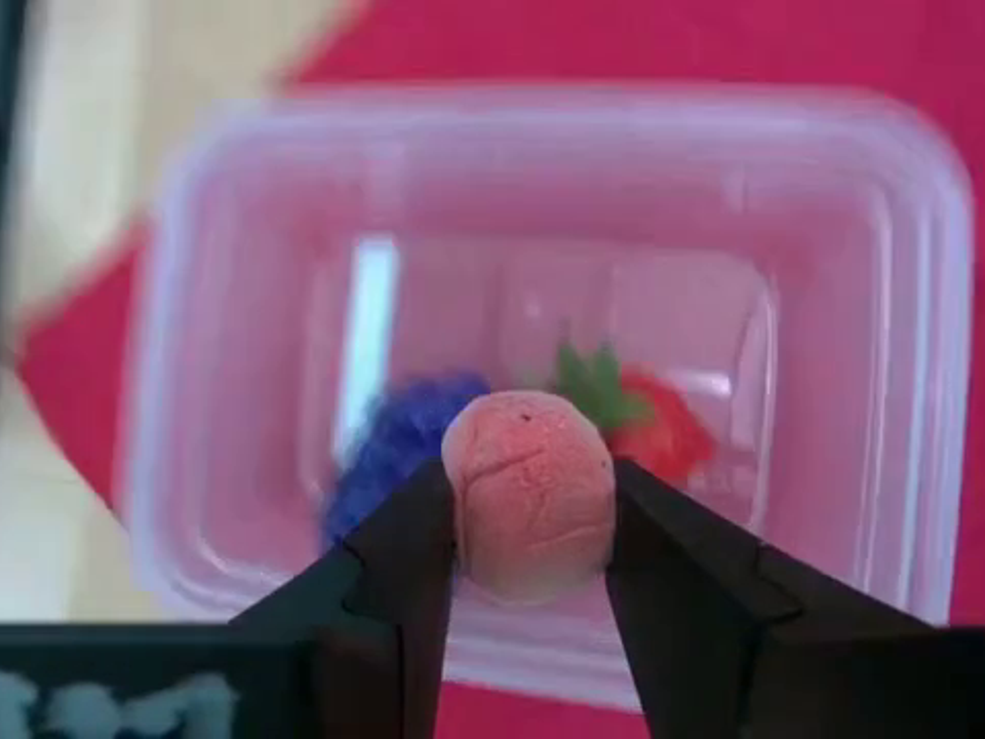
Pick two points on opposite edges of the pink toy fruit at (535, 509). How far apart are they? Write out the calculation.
Actual size ≈ 3.2 cm
Endpoints: (516, 391), (550, 597)
Size in the image = √((550 - 516)² + (597 - 391)²) = 209 px
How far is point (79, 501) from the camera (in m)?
0.22
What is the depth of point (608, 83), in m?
0.19
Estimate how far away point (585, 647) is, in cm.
13.6
